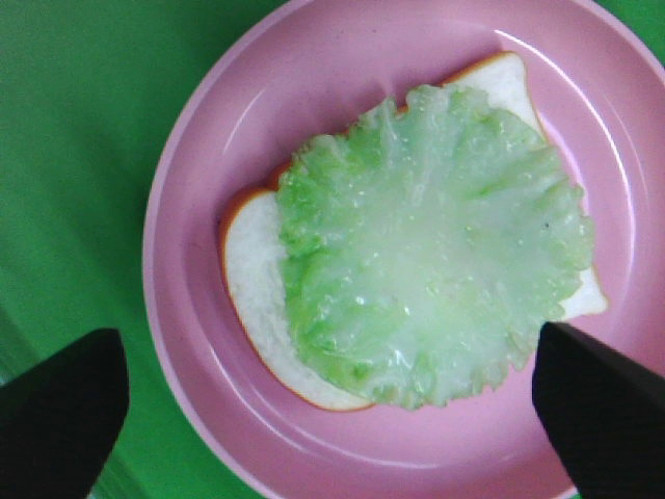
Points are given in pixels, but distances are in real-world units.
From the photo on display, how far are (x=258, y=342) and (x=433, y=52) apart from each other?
0.411 feet

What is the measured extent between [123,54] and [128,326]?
0.332 ft

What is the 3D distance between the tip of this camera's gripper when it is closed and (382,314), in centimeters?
6.7

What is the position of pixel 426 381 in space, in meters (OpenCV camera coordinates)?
(0.036, 0.057, 0.191)

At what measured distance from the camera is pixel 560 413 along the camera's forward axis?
111 mm

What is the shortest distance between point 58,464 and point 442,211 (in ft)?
0.443

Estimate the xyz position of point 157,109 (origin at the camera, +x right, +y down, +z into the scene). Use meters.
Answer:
(-0.064, -0.043, 0.190)

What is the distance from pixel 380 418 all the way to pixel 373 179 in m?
0.100

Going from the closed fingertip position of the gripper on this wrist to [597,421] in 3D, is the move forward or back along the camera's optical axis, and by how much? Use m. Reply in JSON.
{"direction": "back", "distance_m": 0.023}

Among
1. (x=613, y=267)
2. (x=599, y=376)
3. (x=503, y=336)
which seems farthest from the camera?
(x=613, y=267)

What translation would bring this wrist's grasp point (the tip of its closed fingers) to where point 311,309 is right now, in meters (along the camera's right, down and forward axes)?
(-0.007, -0.003, 0.060)

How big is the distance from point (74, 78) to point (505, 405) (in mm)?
213

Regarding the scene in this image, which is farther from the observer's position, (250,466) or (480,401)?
(480,401)

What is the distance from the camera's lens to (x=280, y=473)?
0.609 ft

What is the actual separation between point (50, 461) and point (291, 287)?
0.099 meters

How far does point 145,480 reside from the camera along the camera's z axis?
0.208 meters

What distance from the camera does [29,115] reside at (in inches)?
7.26

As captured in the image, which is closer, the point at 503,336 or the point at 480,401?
the point at 503,336

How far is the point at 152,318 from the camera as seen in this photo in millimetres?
168

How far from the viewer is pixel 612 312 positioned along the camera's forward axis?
217 millimetres

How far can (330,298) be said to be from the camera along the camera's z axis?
18.1cm

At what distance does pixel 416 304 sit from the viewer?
0.612 ft

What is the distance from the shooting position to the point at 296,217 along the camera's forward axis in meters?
0.177

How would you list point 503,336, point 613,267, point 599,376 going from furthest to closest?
point 613,267, point 503,336, point 599,376

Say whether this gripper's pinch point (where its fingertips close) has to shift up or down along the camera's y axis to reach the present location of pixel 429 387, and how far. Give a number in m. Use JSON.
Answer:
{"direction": "down", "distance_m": 0.028}

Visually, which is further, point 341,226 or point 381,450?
point 381,450

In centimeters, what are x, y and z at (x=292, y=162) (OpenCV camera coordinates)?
(-1.3, -2.3, 18.1)
